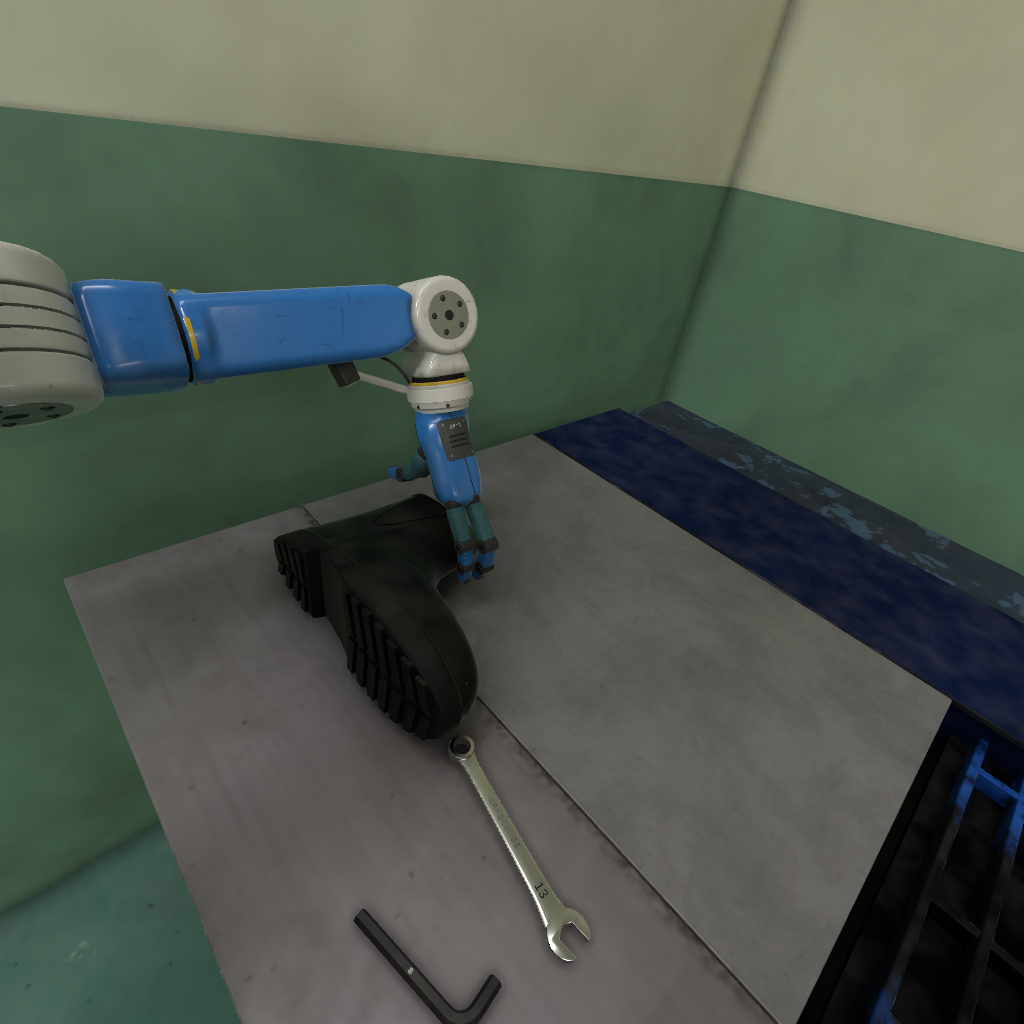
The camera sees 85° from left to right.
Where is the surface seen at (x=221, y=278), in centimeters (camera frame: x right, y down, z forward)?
(-33.1, -26.6, 63.6)

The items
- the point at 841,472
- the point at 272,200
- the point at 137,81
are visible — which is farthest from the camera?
the point at 841,472

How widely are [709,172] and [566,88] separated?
46.8cm

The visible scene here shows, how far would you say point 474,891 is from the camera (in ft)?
1.272

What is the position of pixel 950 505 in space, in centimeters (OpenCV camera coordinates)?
(86.4, -1.3, 110.0)

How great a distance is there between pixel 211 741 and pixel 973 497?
130.3 centimetres

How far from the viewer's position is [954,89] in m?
0.924

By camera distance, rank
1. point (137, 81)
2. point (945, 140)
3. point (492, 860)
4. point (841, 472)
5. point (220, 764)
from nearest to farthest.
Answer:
point (492, 860) < point (220, 764) < point (137, 81) < point (945, 140) < point (841, 472)

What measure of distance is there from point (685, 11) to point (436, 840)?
119.1 centimetres

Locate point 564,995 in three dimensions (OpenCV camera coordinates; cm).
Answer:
(3.3, 30.2, 34.9)

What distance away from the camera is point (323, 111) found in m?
0.622

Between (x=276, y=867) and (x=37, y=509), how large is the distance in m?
0.514

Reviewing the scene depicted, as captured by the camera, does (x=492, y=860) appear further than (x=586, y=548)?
No

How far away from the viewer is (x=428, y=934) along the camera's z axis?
0.364 metres

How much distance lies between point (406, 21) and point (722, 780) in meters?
0.856

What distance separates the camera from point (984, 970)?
1.420 feet

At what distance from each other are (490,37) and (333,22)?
8.50 inches

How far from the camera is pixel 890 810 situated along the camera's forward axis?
19.12 inches

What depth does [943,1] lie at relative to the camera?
0.902 m

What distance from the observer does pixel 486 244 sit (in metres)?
0.859

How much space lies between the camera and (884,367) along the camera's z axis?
3.645 ft

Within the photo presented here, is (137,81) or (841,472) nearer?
(137,81)

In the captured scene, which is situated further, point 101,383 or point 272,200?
point 272,200
